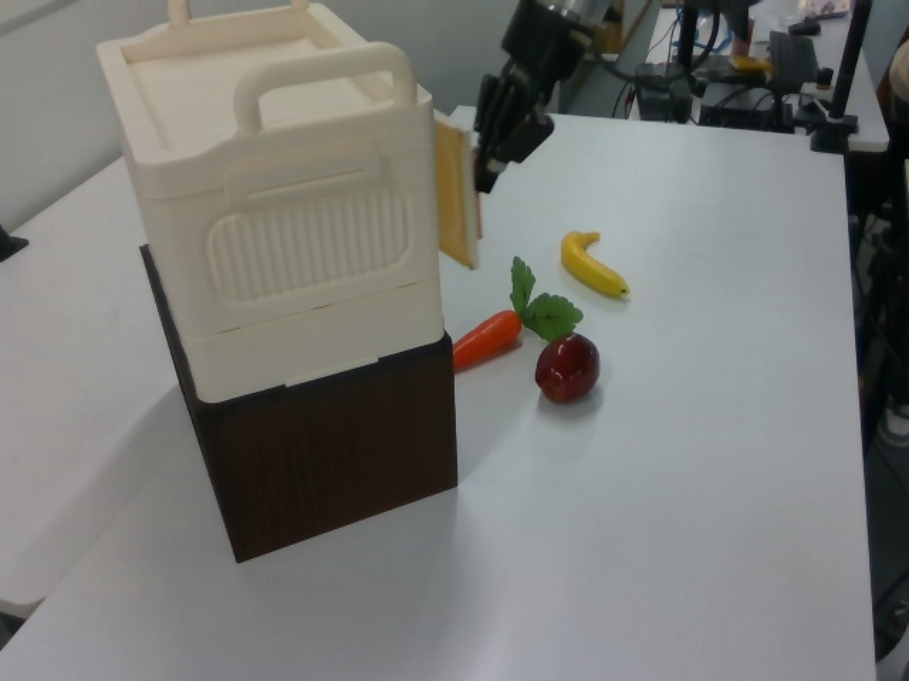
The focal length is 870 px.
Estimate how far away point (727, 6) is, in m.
0.677
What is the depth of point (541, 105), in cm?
78.2
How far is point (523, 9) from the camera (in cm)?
77.3
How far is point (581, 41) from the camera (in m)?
0.771
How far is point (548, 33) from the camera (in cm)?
76.1
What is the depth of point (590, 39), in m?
0.777
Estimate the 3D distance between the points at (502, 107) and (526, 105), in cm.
3.1
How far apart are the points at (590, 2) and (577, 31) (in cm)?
2.9
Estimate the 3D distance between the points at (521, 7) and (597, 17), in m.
0.069
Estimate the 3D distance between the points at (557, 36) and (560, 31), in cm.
0.4
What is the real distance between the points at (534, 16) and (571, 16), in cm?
3.2
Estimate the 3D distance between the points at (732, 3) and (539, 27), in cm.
16.7
